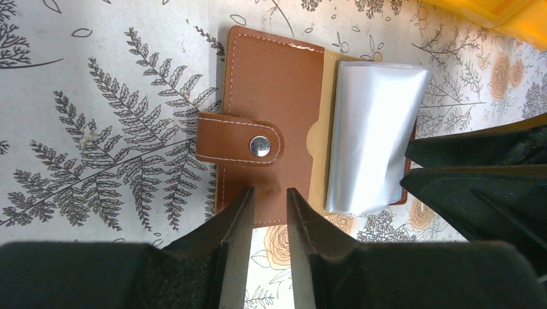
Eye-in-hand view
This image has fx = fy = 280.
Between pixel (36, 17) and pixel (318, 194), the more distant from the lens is pixel (318, 194).
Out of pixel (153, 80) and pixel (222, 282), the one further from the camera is pixel (153, 80).
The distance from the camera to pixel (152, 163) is 0.13 metres.
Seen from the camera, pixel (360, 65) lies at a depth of 0.16 metres.
